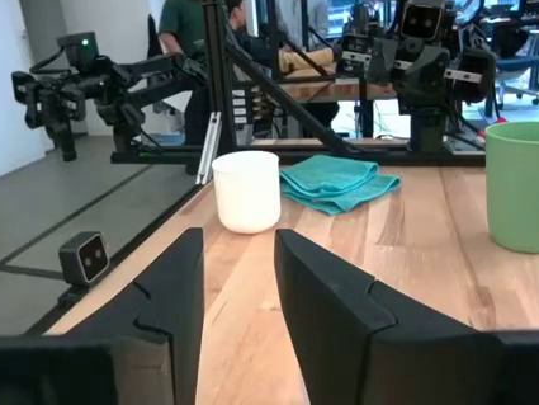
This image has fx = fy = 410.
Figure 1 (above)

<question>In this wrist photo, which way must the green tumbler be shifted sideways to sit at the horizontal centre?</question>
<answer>Left.</answer>
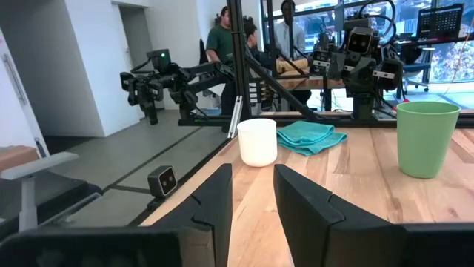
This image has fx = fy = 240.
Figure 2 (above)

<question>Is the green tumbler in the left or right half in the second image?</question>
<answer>Right.</answer>
